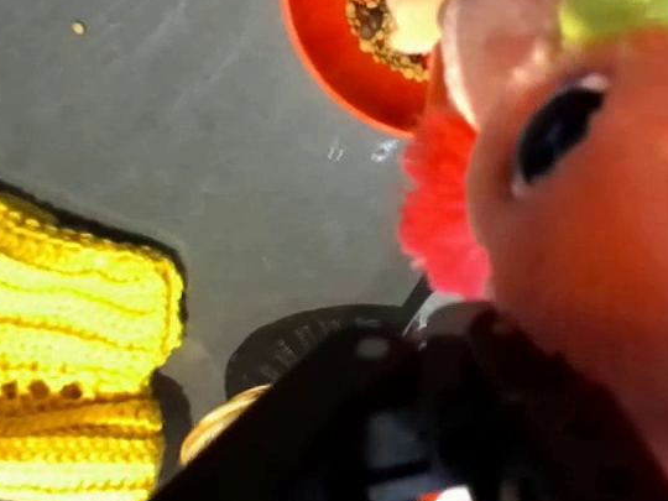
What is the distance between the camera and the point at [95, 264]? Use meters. Close to 0.526 metres.
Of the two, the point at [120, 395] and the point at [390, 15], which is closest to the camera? It looks like the point at [390, 15] is nearer.
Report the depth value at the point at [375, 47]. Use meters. It's roughly 0.449 metres from the lens.
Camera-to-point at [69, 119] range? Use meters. Roughly 0.512 metres.
